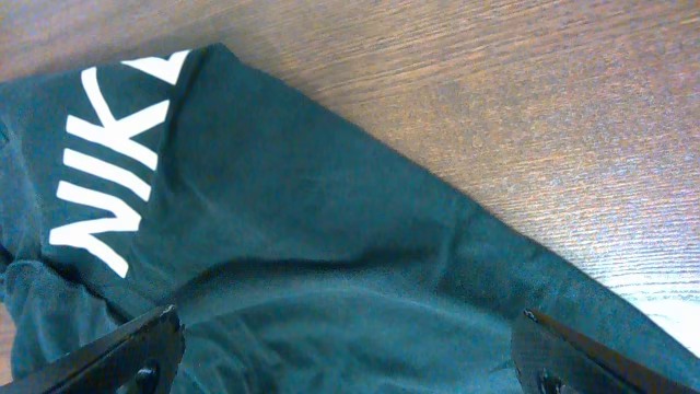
Can you tell how far the point at (605,123) is from the camera? Answer in a sentence.
I'd estimate 0.218 metres.
Is the point at (70,187) more in the foreground than the point at (504,153)? Reply YES or NO.
NO.
Estimate, in the real 3D scene, the distance from the point at (552,19) to the point at (386,97). Tell me briefly.
About 0.117 metres, straight-line.
The point at (27,85) from the point at (70,187), distance? Tell me briefly.
0.103 metres
Check if the point at (552,19) is closer to camera than the point at (27,85). Reply YES or NO.
YES.
